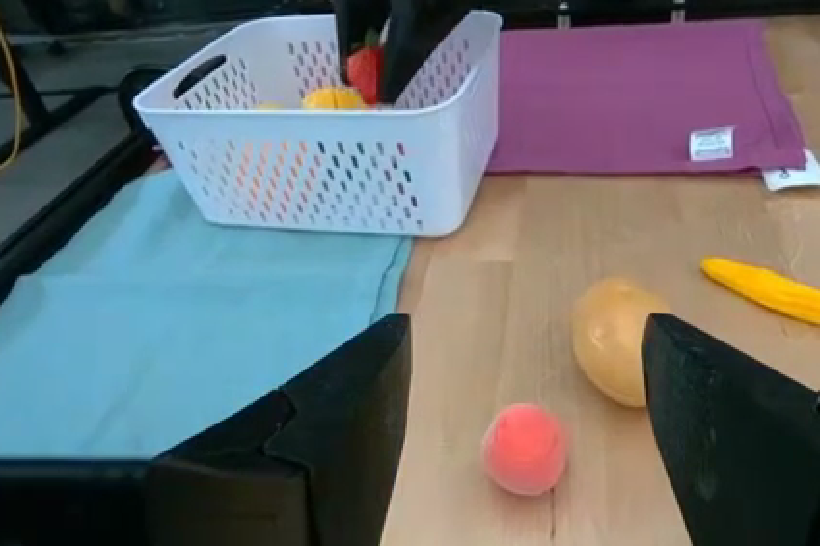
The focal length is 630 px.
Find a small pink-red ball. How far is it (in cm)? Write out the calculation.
Position in the image: (525, 448)
Edges: (525, 404), (525, 496)
Size in pixels = 496 − 404 = 92 px
Real size ≈ 3.1 cm
Depth = focal length × real size / size in pixels = 630 × 3.1 / 92 = 21.2 cm
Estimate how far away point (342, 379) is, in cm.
7.9
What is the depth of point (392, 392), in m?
0.089
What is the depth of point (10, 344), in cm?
31.7
